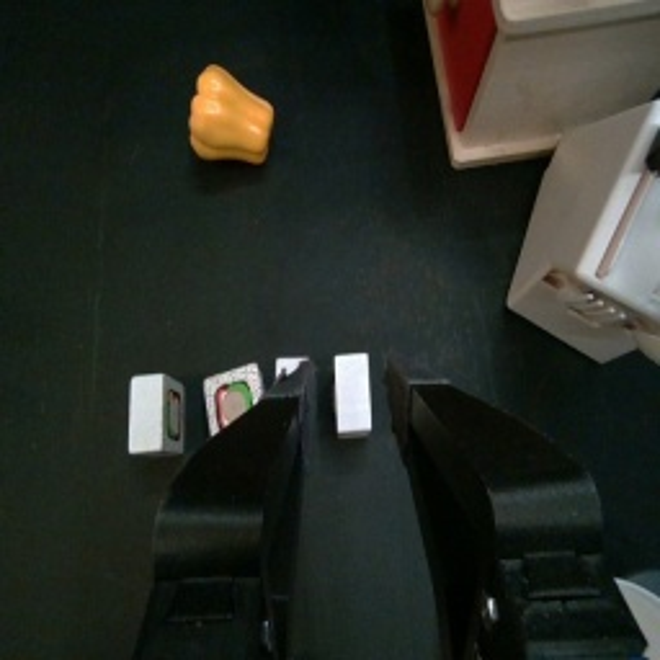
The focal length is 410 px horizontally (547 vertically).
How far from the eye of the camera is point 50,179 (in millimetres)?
327

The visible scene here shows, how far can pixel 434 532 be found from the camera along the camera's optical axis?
10.9 centimetres

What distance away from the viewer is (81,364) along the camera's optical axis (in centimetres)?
29.3

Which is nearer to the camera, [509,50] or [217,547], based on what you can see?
[217,547]

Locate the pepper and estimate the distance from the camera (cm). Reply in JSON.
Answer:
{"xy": [230, 117], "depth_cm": 29.7}

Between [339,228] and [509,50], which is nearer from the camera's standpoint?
[509,50]

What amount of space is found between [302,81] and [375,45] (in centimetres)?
6.9

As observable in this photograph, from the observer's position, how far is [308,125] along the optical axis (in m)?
0.334

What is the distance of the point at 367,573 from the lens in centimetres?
26.2

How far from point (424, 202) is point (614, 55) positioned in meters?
0.134

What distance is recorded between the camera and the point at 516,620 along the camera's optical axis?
0.066 metres

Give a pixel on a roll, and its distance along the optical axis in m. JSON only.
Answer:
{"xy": [230, 395], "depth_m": 0.267}

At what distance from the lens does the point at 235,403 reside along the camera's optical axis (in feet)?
0.873

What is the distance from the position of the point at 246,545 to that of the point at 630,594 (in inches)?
9.37

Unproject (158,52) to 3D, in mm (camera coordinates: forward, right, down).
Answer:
(353, -153, -181)

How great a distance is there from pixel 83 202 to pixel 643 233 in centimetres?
37.3

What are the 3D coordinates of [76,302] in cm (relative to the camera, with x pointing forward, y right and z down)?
(30.4, -19.4, -1.4)

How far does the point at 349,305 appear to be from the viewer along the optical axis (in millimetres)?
300

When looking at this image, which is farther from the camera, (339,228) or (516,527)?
(339,228)
